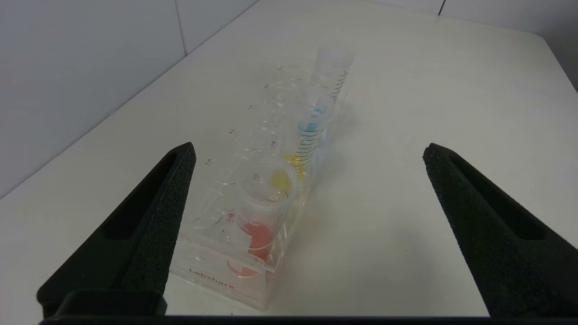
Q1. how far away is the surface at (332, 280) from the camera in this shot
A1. 9.3 in

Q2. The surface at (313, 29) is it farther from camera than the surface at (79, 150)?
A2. Yes

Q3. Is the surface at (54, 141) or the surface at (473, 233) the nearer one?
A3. The surface at (473, 233)

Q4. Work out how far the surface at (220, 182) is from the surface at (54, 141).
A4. 7.0 in

